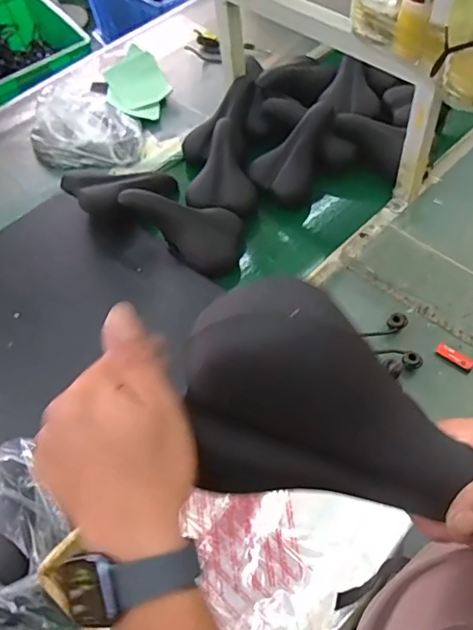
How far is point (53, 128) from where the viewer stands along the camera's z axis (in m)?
1.419

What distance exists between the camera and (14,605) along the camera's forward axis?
0.652 meters

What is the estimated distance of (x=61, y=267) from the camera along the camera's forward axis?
107.6 centimetres

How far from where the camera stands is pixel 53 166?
1.398 meters

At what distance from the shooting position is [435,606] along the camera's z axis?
0.318 meters

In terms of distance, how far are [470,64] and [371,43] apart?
0.200m

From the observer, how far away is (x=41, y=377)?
104.4 centimetres

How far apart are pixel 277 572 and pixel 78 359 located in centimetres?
60.5

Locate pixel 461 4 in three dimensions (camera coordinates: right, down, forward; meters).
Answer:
(0.352, -0.473, 0.851)

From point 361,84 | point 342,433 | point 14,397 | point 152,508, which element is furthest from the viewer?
point 361,84

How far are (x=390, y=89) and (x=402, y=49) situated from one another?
0.406 metres

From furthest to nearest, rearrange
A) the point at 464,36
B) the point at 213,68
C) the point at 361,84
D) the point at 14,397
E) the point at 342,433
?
the point at 213,68
the point at 361,84
the point at 14,397
the point at 464,36
the point at 342,433

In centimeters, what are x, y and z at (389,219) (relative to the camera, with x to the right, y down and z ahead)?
(34.8, -20.8, 117.8)

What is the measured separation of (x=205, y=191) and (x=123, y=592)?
1.035 meters

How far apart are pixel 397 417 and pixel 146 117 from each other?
133.4 cm

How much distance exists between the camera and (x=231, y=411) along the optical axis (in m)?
0.295

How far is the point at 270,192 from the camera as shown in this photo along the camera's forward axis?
4.043 feet

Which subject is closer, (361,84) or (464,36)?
(464,36)

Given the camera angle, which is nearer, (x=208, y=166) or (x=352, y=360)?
(x=352, y=360)

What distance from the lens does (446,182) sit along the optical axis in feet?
3.956

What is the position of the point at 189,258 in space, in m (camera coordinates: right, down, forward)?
(-0.098, -0.114, 1.152)

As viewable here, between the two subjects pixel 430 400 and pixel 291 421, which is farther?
pixel 430 400

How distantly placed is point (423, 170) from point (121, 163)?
72.4cm
